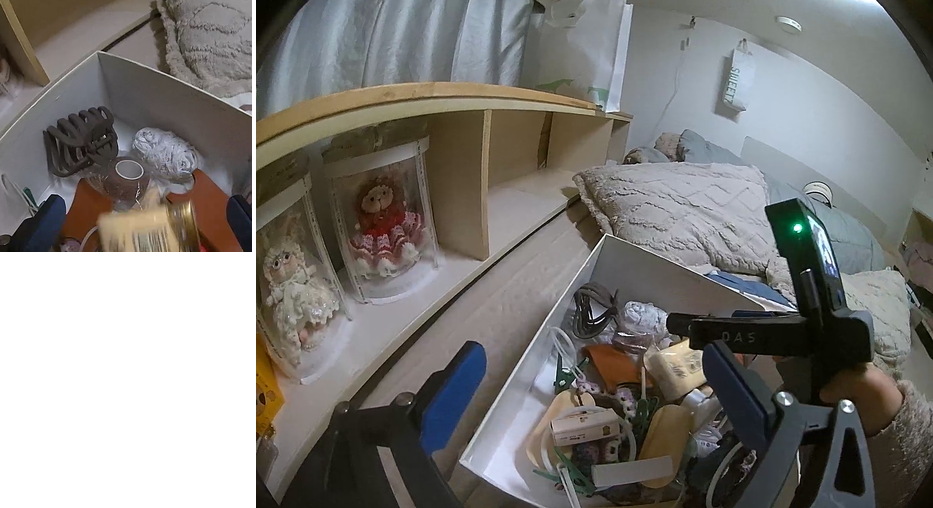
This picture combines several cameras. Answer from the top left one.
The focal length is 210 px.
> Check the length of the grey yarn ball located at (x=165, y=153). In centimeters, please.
Approximately 7.6 centimeters.
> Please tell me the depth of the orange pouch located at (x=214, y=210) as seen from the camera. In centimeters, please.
The orange pouch located at (x=214, y=210) sits about 17.0 centimeters away.
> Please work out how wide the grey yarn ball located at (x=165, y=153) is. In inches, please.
Looks like 1.7 inches.
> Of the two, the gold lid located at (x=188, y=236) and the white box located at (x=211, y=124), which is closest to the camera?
That would be the gold lid.
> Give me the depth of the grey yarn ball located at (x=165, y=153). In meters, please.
The depth is 0.217 meters.
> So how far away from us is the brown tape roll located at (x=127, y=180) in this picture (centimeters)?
19.8 centimeters, roughly.
